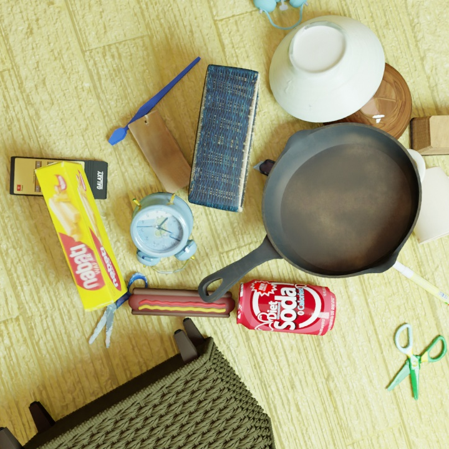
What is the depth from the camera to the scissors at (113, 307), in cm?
85.3
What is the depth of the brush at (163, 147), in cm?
84.4
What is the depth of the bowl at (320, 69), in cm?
82.8
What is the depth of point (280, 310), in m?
0.821
